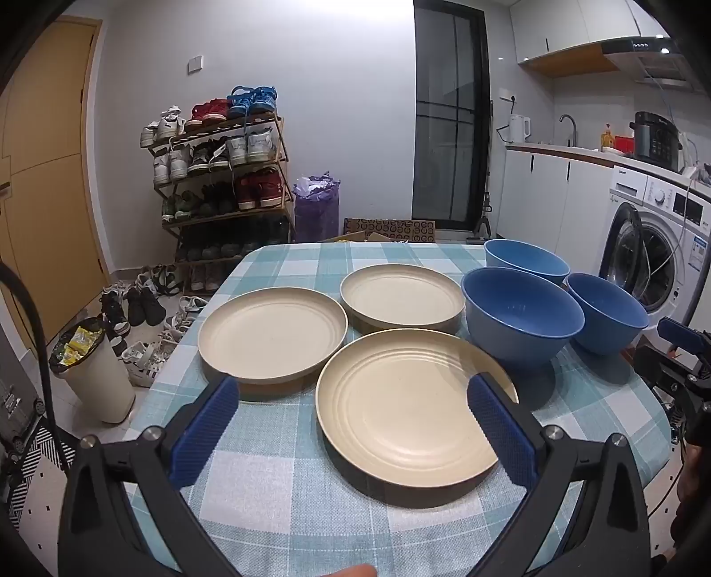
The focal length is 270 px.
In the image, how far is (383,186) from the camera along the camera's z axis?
133.1 centimetres

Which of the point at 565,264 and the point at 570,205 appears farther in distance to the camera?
the point at 570,205

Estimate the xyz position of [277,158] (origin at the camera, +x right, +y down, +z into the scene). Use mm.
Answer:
(-329, -586, 1032)

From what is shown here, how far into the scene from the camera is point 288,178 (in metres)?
1.28

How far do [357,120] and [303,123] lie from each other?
267 millimetres

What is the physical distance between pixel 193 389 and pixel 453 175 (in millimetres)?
2189

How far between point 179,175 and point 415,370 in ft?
4.01

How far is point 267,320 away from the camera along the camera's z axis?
1.238 feet

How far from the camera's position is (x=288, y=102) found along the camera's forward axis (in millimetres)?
1082

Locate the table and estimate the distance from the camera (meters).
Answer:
(285, 497), 0.168 meters

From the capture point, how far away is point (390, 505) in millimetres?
164

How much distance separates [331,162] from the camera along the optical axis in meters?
1.26

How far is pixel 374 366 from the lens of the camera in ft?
0.96

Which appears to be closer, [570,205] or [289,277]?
[289,277]

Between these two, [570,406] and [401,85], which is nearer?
[570,406]

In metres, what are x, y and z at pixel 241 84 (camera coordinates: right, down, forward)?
(-0.583, -1.088, 1.007)

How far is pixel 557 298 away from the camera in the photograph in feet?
0.98

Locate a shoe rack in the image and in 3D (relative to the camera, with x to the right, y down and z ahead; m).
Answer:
(222, 178), at (-0.652, -0.581, 1.157)

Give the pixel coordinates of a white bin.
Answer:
(96,369)

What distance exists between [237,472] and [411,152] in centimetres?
143.8

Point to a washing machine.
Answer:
(653,249)
